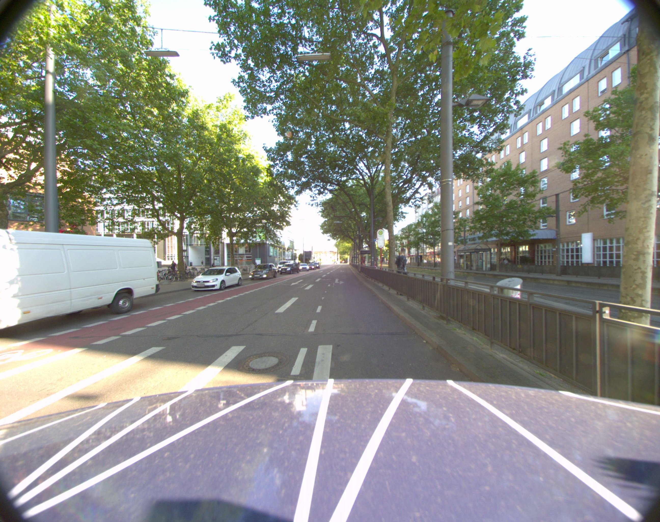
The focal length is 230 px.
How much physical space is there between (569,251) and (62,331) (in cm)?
4472

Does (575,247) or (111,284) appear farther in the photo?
(575,247)

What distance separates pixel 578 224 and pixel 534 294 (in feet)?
90.4

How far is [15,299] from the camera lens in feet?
16.9

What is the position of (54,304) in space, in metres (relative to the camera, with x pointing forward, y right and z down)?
(5.86, -7.00, 1.03)

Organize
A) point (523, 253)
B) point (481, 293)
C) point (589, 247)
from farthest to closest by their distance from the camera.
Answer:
point (523, 253), point (589, 247), point (481, 293)

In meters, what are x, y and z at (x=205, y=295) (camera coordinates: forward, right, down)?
(12.87, -7.01, 1.76)

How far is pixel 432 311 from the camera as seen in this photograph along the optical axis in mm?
5634

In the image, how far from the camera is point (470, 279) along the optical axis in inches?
791

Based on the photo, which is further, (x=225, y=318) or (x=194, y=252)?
(x=194, y=252)

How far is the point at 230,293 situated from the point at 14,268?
8428mm

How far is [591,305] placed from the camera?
842 cm

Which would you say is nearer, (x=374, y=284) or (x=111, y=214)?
(x=374, y=284)

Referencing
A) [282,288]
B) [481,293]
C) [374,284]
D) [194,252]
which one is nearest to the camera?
[481,293]

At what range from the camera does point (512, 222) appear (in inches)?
922

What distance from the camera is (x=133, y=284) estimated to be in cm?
812

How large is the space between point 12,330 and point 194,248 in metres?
70.6

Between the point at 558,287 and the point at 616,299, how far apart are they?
14.4 feet

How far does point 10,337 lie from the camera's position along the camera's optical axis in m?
5.93

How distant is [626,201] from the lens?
13905 mm

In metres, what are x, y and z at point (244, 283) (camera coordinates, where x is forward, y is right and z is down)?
(19.94, -7.45, 1.71)

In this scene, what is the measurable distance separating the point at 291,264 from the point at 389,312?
28.7m

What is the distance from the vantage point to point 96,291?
6.88 m
